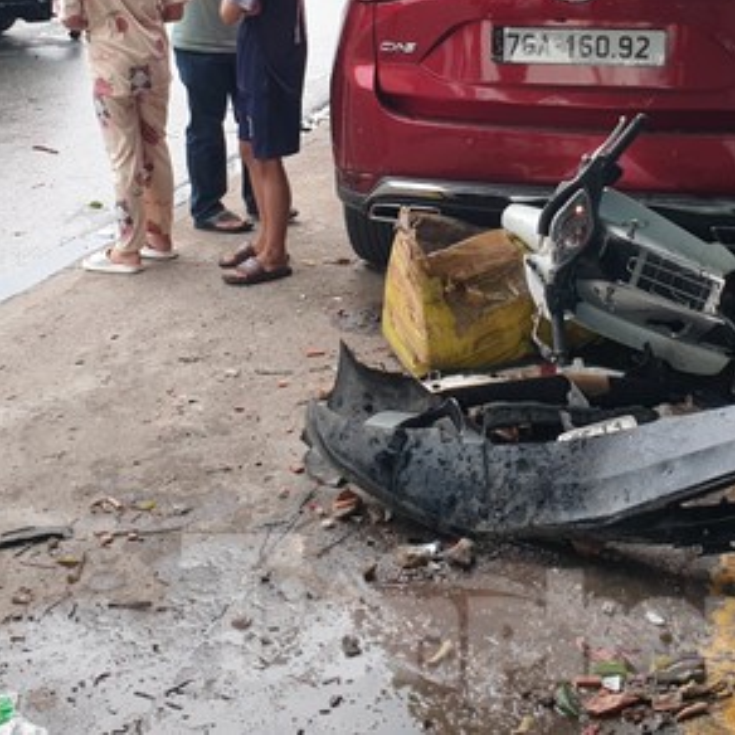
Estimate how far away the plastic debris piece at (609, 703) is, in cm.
325.0
